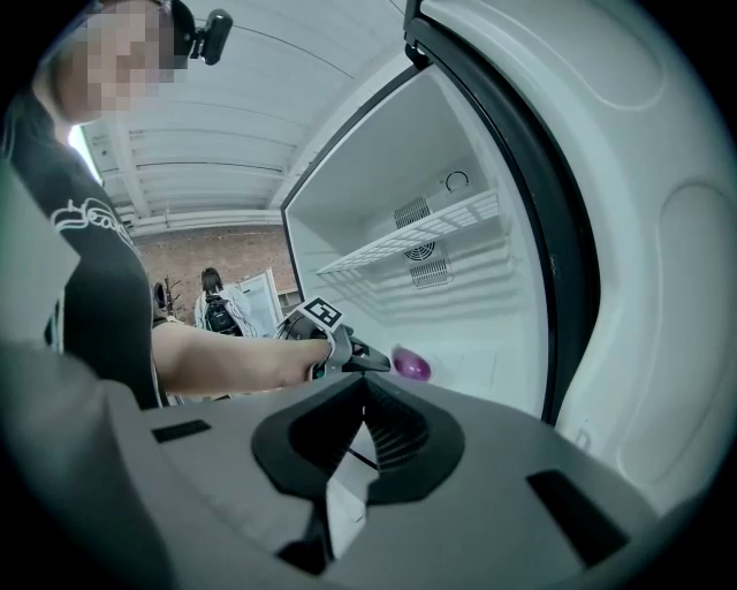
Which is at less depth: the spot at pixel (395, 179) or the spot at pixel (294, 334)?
spot at pixel (294, 334)
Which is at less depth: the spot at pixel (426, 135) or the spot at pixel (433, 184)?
spot at pixel (426, 135)
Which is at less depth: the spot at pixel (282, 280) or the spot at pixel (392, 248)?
spot at pixel (392, 248)
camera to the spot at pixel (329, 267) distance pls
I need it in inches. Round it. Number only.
14
